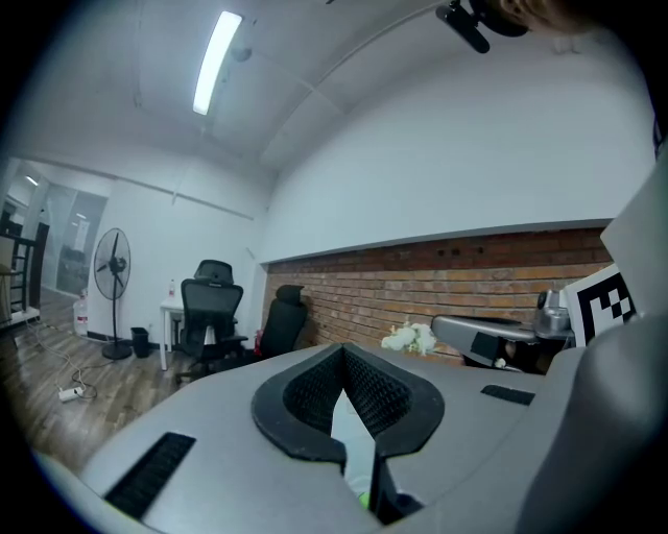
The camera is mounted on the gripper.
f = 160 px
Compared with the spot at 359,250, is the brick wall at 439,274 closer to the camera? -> yes
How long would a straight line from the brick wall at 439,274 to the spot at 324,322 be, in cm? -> They're about 92.0 centimetres apart.
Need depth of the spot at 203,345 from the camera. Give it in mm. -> The camera is 959 millimetres from the spot at 203,345.
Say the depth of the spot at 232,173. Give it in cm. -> Roughly 206.1 centimetres.
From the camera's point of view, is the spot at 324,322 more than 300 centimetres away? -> no
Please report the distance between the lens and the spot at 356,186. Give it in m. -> I'd estimate 1.061 metres.
